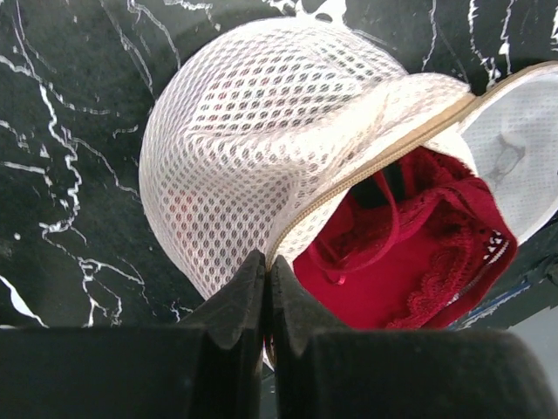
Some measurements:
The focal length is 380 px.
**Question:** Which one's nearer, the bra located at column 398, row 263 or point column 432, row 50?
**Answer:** Of the bra located at column 398, row 263 and point column 432, row 50, the shallower in depth is the bra located at column 398, row 263.

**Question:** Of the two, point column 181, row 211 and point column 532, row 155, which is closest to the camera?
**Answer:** Of point column 181, row 211 and point column 532, row 155, the camera is closer to point column 181, row 211.

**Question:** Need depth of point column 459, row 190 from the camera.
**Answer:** The estimated depth of point column 459, row 190 from the camera is 6.2 in.

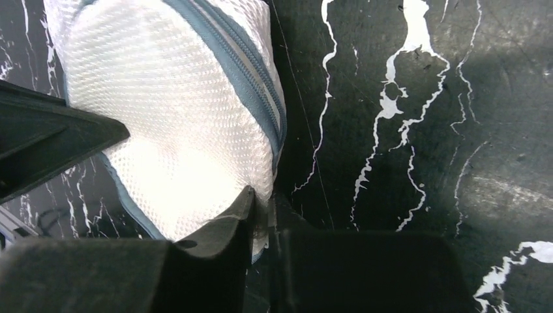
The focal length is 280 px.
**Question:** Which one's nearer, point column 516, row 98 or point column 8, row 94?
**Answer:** Of point column 516, row 98 and point column 8, row 94, the shallower in depth is point column 516, row 98.

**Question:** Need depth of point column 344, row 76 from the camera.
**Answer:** The estimated depth of point column 344, row 76 from the camera is 5.2 in.

